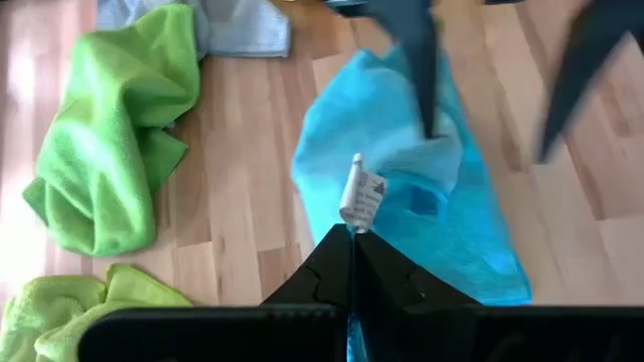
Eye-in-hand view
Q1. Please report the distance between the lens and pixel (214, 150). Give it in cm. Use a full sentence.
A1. In camera coordinates, pixel (214, 150) has a depth of 35.1 cm.

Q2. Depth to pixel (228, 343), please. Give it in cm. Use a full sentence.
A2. Pixel (228, 343) sits 3.5 cm from the camera.

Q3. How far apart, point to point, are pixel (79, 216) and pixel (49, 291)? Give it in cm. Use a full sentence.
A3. Pixel (79, 216) and pixel (49, 291) are 7.5 cm apart.

